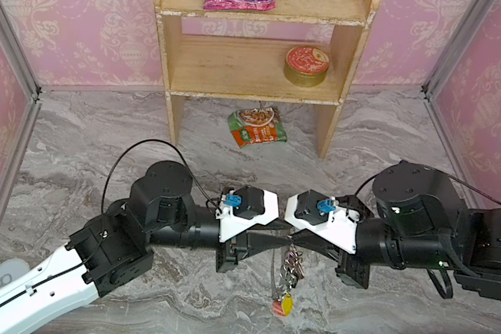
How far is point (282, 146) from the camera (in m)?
1.09
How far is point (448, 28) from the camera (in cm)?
111.5
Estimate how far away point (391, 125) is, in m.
1.15
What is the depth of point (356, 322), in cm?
82.0
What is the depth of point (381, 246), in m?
0.47
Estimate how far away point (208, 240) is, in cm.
53.6
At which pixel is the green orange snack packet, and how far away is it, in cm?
(250, 125), 112.7 cm
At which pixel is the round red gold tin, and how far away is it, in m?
(305, 66), 0.930 m
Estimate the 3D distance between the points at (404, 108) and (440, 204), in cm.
87.5
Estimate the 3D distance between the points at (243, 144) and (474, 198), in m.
0.60
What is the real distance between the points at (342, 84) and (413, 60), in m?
0.45
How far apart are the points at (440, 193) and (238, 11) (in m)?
0.49
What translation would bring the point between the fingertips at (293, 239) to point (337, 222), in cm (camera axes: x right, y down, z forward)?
2.8, -5.0, -11.4
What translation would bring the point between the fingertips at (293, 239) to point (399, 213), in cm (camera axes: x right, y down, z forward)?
7.4, -7.1, -17.0
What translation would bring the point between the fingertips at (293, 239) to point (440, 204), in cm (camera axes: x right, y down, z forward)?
10.2, -8.5, -19.3
